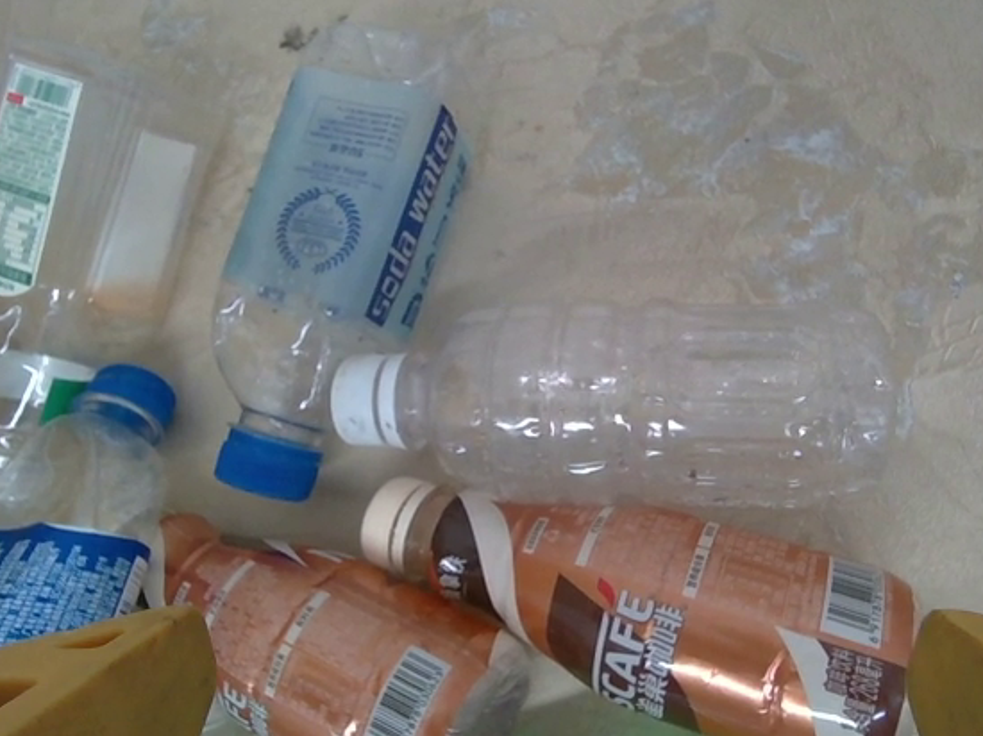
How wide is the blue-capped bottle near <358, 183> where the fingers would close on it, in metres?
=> Looks like 0.065 m.
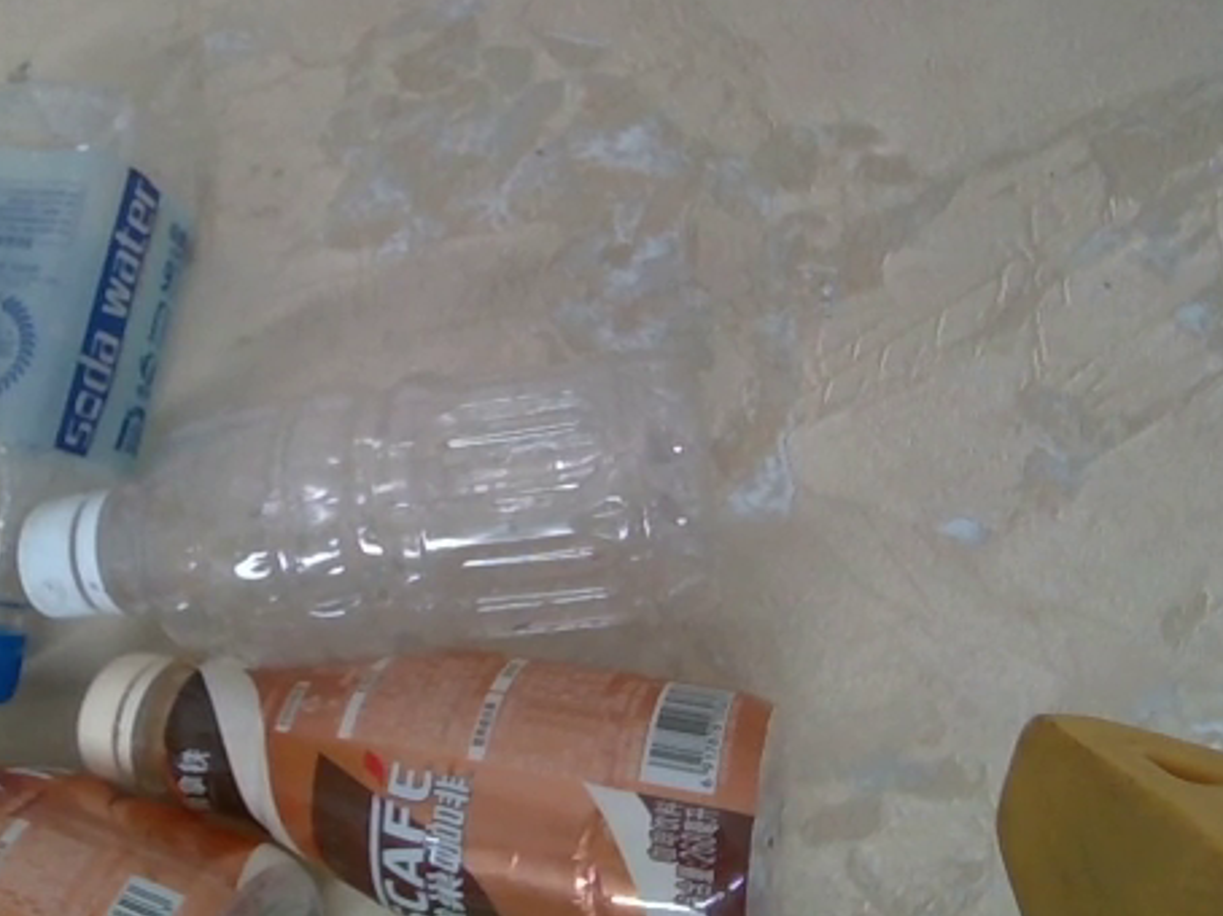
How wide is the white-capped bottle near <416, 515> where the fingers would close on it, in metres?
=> Looks like 0.057 m.
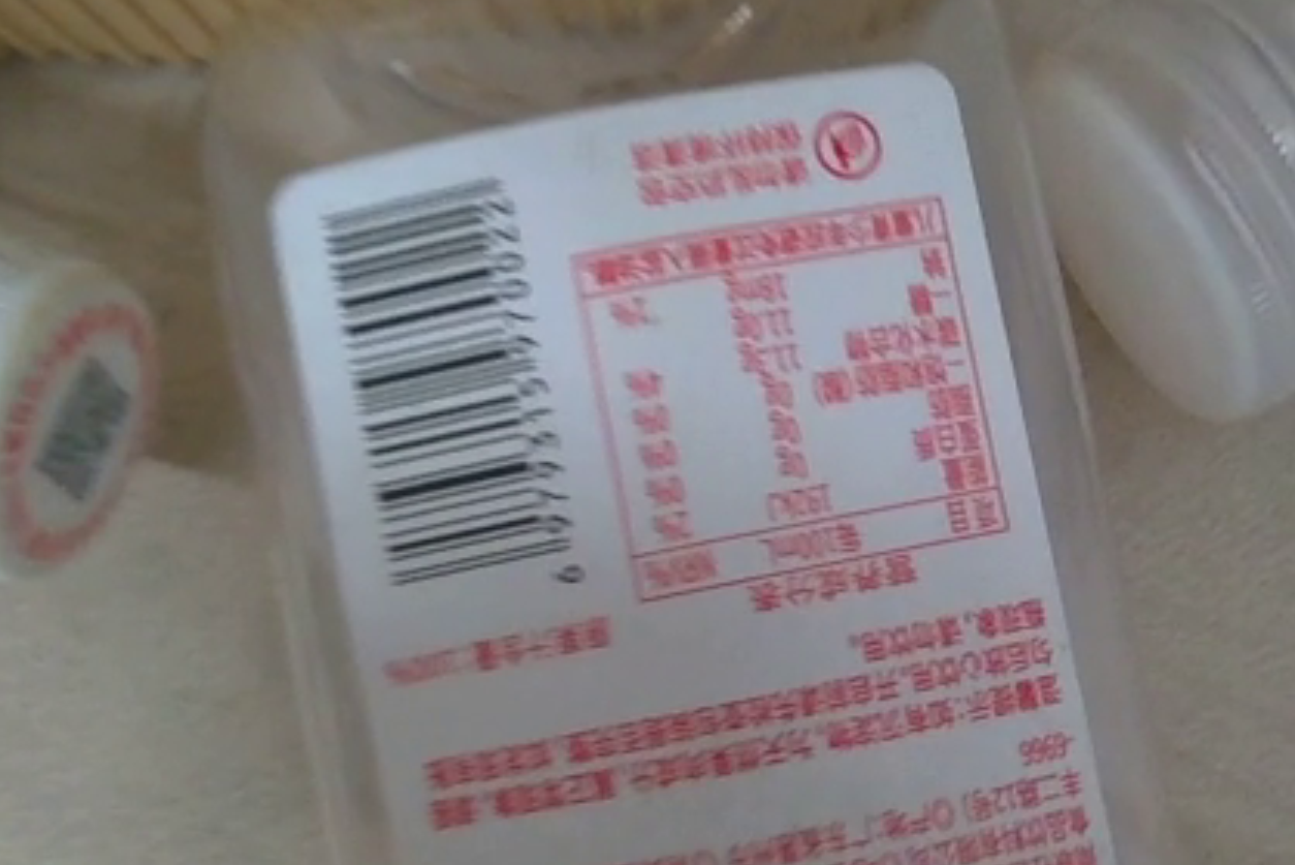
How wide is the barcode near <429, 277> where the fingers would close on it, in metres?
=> Looks like 0.014 m.
